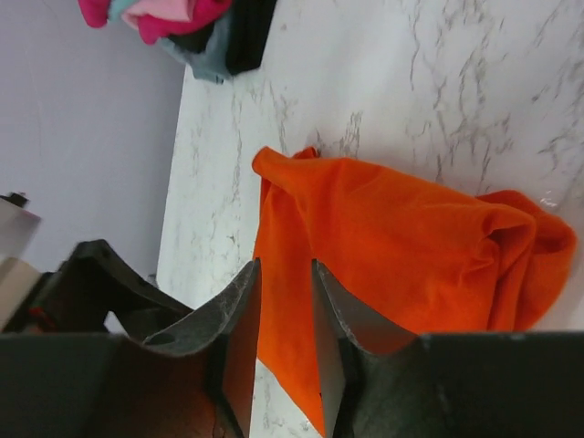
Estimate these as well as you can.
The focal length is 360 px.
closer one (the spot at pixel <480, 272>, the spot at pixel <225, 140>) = the spot at pixel <480, 272>
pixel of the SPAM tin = not found
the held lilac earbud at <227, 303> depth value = not found
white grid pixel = no white grid in this image
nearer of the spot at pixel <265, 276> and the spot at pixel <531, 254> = the spot at pixel <531, 254>
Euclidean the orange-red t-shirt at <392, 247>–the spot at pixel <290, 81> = 22 cm
